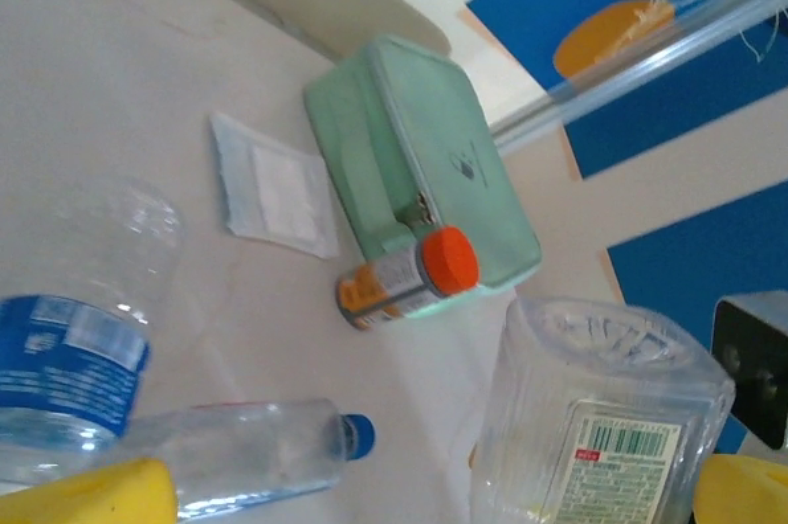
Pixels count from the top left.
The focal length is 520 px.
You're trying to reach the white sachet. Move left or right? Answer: Left
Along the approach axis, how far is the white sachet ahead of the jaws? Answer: 32.9 centimeters
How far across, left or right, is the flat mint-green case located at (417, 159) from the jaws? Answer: 1.0 centimeters left
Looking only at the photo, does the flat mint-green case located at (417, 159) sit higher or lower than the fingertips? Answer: Higher
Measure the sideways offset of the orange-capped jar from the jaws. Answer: 1.9 centimeters left
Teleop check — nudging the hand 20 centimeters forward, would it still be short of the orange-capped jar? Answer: Yes
